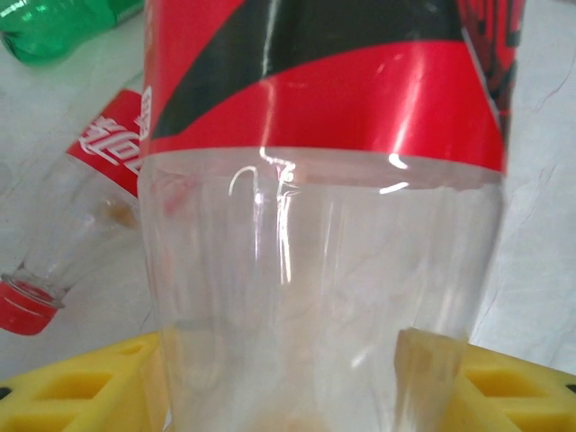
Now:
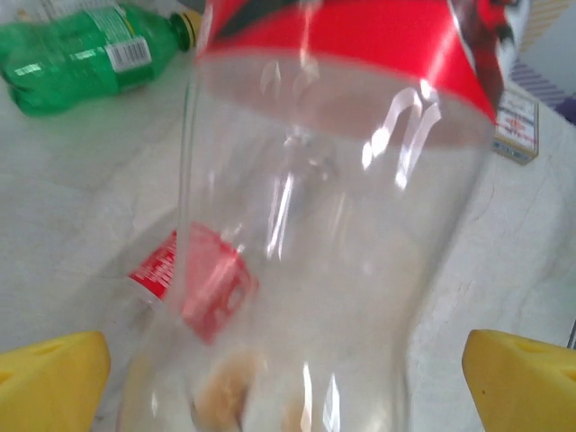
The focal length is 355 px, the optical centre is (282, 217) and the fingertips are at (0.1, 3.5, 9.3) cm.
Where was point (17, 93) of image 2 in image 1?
[9, 41]
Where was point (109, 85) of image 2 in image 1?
[103, 15]
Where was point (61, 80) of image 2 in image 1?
[52, 19]
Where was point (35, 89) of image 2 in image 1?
[24, 32]
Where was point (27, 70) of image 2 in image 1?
[9, 10]
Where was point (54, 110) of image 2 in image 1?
[54, 56]
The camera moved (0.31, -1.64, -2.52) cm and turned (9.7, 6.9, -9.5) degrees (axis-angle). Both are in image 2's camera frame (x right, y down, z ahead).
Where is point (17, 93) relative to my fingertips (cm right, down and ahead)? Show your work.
In image 1: (9, 41)
Lens distortion: small
With the camera's turn undone = (9, 41) rotated by (-9.7, -6.9, 9.5) degrees = (-10, 52)
Disparity in y = 52 − 93 = -41 px
Pixels from centre = 52 − 217 = -165 px
Depth = (focal length × move down − pixels from centre × move ahead) / disparity = (355 × (-1.64) − (-165) × (-2.52)) / (-41) = (-582.2 − 415.8) / (-41) = -998 / (-41) = 24.3 cm
Right of the camera ≈ -18.4 cm
Down from the camera ≈ -8.6 cm
From the fingertips = (right, down, depth) − fingertips = (-18.4, -8.6, 24.3) − (0.1, 3.5, 9.3) = (-18.5, -12.1, 15.0) cm
If I closed now, would that point be between the fingertips? no
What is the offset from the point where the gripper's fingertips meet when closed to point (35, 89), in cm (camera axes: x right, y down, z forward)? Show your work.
In image 1: (24, 32)
Lens distortion: small
With the camera's turn undone = (24, 32) rotated by (-9.7, -6.9, 9.5) degrees = (9, 47)
Disparity in y = 47 − 89 = -42 px
Pixels from centre = 47 − 217 = -170 px
Depth = (focal length × move down − pixels from centre × move ahead) / disparity = (355 × (-1.64) − (-170) × (-2.52)) / (-42) = (-582.2 − 428.4) / (-42) = -1010.6 / (-42) = 24.1 cm
Right of the camera ≈ -17.1 cm
Down from the camera ≈ -8.8 cm
From the fingertips = (right, down, depth) − fingertips = (-17.1, -8.8, 24.1) − (0.1, 3.5, 9.3) = (-17.2, -12.3, 14.8) cm
If I closed now, would that point be between the fingertips? no
